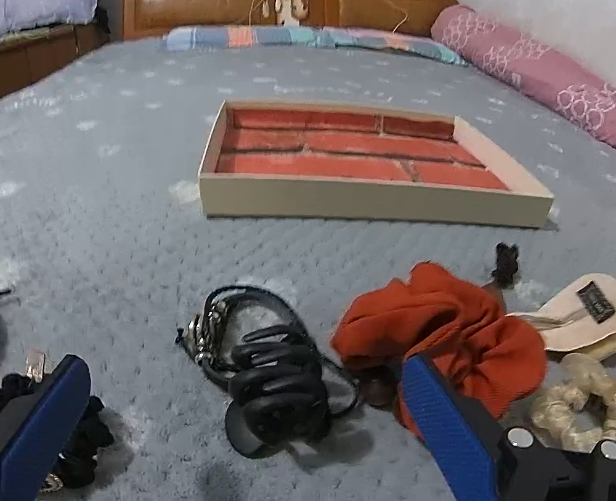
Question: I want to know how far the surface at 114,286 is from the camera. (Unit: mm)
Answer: That's 216 mm.

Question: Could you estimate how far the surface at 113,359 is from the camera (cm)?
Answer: Depth: 17.3 cm.

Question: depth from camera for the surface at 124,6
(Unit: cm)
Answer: 146.5 cm from the camera.

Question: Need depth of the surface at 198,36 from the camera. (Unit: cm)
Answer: Around 128.4 cm.

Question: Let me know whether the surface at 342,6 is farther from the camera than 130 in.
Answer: No

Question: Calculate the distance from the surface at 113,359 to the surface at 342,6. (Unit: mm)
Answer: About 1950 mm.

